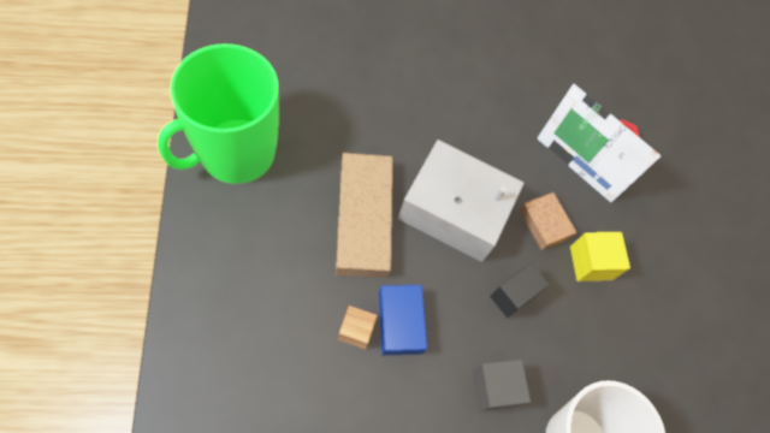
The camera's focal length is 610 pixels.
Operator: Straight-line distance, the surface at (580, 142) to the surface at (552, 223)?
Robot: ~9.6 centimeters
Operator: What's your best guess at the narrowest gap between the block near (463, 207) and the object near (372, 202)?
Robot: ~1.0 centimeters
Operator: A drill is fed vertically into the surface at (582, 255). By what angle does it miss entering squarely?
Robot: ~90 deg
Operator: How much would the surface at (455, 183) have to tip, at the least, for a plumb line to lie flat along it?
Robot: ~90 deg
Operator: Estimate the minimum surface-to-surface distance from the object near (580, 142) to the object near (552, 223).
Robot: ~5.3 centimeters
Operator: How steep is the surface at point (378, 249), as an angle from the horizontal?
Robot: ~0 deg
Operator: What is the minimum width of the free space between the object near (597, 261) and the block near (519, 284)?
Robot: ~5.0 centimeters
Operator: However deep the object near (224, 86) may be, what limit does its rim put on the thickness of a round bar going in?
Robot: ~9.0 centimeters
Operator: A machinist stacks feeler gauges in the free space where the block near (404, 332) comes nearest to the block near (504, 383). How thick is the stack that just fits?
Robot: ~5.1 centimeters
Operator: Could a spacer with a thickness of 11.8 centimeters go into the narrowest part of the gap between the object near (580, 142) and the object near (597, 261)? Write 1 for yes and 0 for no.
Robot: 0
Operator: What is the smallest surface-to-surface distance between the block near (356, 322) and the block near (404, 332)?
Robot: ~0.6 centimeters
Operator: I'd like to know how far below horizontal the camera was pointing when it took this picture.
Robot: ~65 deg
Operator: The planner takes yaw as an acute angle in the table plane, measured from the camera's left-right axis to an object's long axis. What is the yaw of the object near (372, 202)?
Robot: ~89 deg
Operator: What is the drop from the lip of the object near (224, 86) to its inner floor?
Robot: ~11.5 centimeters
